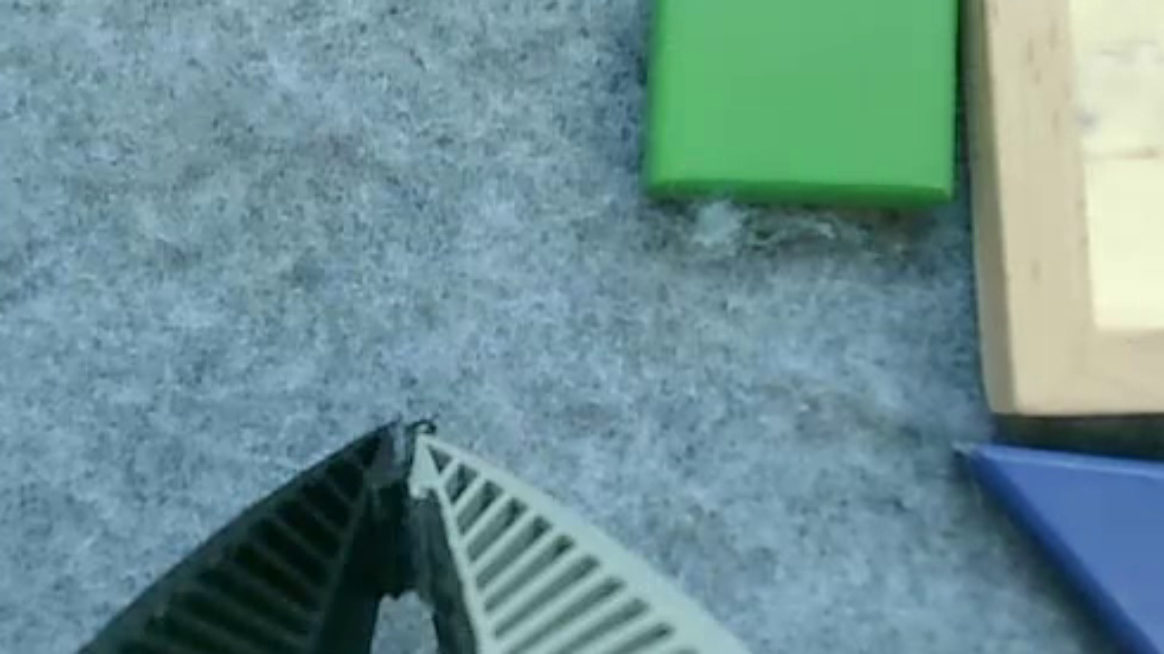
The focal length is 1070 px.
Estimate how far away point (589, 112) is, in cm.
13.3
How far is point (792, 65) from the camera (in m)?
0.124
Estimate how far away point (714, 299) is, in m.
0.130
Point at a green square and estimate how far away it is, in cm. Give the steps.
Position in the image: (802, 50)
Opposite edges: (651, 48), (959, 59)
Apparent size = √((959 - 651)² + (59 - 48)²) = 308 px
Actual size ≈ 3.5 cm
Distance = focal length × actual size / apparent size = 1070 × 3.5 / 308 = 12.2 cm
